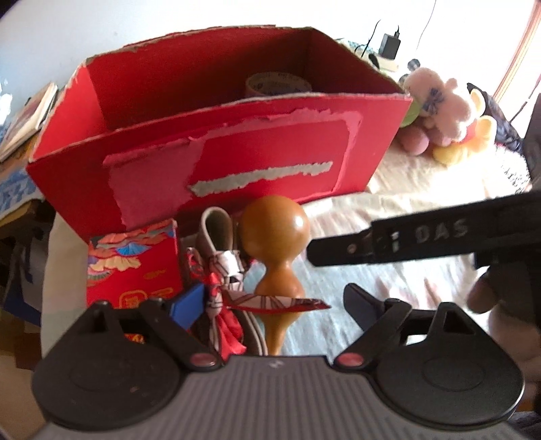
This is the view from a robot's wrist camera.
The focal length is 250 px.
Input: How far away does the orange wooden gourd at <274, 244> sit from the point where this was shot? Tell me briefly.
Output: The depth is 18.0 cm.
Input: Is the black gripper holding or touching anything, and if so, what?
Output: Its jaws appear to be open and empty, with nothing held between them.
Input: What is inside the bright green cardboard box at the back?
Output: The box is red, not green; a dark round object is inside.
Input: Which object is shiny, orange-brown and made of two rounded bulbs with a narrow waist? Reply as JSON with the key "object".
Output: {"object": "gourd"}
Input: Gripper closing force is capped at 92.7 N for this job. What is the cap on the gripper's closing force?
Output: 92.7 N
Input: Give me the range from the camera to the torn red cardboard box at <216, 149>. Tell me briefly.
Output: Maybe 15.1 cm.
